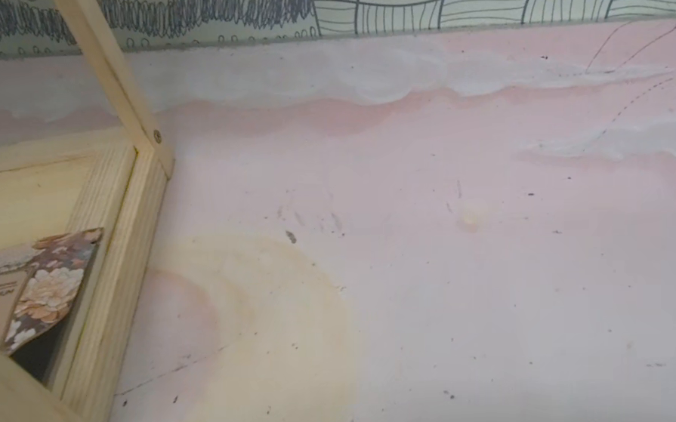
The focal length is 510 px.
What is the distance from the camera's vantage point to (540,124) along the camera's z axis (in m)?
0.288

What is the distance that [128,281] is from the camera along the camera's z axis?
0.241 metres

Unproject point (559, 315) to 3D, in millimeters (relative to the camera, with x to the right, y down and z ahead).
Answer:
(95, 42, 200)

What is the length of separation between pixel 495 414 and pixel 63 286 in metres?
0.178

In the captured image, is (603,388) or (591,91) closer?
(603,388)

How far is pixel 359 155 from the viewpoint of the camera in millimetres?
298

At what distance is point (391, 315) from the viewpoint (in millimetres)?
219

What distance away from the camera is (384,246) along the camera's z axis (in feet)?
0.811

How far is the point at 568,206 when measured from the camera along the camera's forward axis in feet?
0.790

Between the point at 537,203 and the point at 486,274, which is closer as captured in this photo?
the point at 486,274

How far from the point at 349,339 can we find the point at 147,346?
0.283 feet

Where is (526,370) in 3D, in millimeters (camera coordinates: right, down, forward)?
(75, 59, 187)

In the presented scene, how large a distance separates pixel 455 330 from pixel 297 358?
0.067m

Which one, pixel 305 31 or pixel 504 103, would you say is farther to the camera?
pixel 305 31

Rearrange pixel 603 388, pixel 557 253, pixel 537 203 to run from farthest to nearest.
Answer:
pixel 537 203 > pixel 557 253 > pixel 603 388

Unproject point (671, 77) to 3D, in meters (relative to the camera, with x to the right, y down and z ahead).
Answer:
(0.214, -0.081, 0.297)

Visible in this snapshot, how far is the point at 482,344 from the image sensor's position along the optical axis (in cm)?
19.9

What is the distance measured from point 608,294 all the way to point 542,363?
0.045 metres

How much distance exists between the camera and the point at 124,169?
0.285 meters

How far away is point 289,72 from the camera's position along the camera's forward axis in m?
0.376

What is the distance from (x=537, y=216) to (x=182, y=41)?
0.340 metres

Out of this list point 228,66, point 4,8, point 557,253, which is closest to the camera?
point 557,253

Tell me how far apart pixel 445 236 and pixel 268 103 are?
162 mm
